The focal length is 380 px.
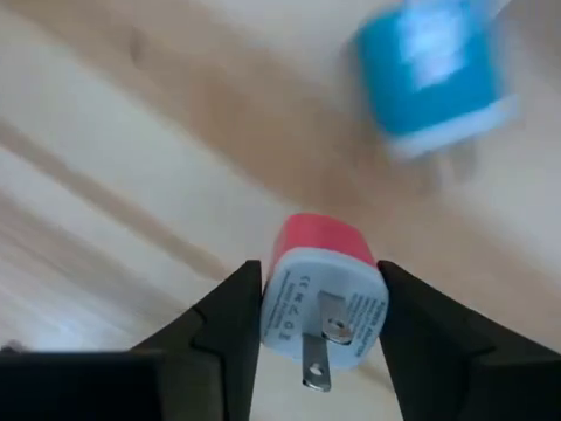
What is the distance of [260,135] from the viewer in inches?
5.13

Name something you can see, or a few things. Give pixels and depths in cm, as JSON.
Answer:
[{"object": "small blue-and-white plug block", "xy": [431, 76], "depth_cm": 9.1}, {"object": "small red-and-white plastic plug adapter", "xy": [320, 296], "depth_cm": 8.8}]

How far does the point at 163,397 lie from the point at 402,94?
85 millimetres

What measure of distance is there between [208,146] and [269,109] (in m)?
0.025

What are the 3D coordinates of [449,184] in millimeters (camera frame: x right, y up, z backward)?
(60, 9, -134)

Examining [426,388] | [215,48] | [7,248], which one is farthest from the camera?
[7,248]

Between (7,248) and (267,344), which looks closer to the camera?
(267,344)

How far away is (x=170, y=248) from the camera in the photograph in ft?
0.473

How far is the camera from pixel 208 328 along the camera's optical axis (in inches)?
2.60

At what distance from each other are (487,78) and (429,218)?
59 mm

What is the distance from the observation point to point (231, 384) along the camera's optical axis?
0.066 meters

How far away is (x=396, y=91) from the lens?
3.76 inches

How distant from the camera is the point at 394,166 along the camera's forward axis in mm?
133

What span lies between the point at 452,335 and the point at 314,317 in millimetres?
34

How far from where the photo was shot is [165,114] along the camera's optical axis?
12.9 centimetres

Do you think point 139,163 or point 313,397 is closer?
point 139,163

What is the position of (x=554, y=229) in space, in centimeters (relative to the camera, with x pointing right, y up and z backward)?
(10.2, -0.7, -13.8)

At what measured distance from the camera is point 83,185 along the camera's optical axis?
5.40 inches
